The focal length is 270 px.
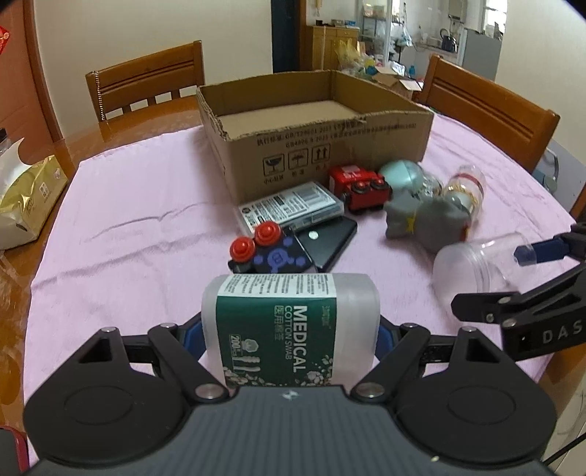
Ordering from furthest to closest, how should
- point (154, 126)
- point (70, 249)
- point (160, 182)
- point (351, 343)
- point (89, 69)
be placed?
point (89, 69), point (154, 126), point (160, 182), point (70, 249), point (351, 343)

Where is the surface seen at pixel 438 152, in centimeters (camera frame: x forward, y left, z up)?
(34.8, -22.4, 14.1)

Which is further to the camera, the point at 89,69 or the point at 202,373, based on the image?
the point at 89,69

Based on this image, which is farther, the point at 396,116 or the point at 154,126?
the point at 154,126

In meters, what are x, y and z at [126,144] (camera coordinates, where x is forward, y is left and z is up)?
(0.385, 0.282, 0.176)

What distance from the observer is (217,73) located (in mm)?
1720

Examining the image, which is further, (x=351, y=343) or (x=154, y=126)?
(x=154, y=126)

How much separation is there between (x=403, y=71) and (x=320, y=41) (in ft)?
3.92

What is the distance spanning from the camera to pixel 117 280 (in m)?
0.20

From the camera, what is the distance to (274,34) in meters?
3.01

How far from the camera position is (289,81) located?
405mm

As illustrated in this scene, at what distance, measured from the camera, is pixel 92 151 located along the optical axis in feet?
1.25

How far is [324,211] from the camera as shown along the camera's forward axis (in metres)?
0.22

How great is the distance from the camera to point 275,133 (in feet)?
0.69

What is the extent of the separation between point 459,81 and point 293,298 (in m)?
0.71

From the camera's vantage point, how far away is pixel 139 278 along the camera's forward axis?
0.20 m

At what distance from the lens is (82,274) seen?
7.82 inches

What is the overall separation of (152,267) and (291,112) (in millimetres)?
331

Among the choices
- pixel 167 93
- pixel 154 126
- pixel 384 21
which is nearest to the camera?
pixel 154 126

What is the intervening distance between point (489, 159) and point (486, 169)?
55mm

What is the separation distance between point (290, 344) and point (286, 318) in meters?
0.01

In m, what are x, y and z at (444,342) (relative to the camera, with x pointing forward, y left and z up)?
(0.081, -0.055, -0.034)

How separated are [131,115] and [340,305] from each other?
2.118ft
